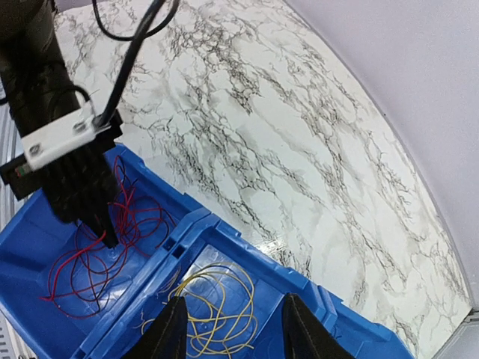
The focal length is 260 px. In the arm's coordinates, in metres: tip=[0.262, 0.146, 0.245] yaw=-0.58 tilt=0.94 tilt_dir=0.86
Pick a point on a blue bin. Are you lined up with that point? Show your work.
Blue bin: pixel (34, 239)
Going straight down, the gripper lands at: (202, 303)
Error right in the image: about -0.204 m
Error up in the image: about 0.048 m
Image right, in the arm's axes = (cos(yaw), sin(yaw)) = (cos(-0.58), sin(-0.58)) = (0.836, -0.548)
Image up, in the arm's axes = (-sin(yaw), cos(yaw)) = (0.548, 0.836)
Move = error right * image right + error up * image up = -0.204 * (0.836, -0.548) + 0.048 * (0.548, 0.836) = (-0.144, 0.152) m
Target = tip + move = (0.262, 0.146) + (-0.144, 0.152) = (0.118, 0.298) m
Distance to move = sqrt((-0.144)^2 + 0.152^2) = 0.209 m
Lined up (within 0.02 m)? 0.209 >= 0.02, so no
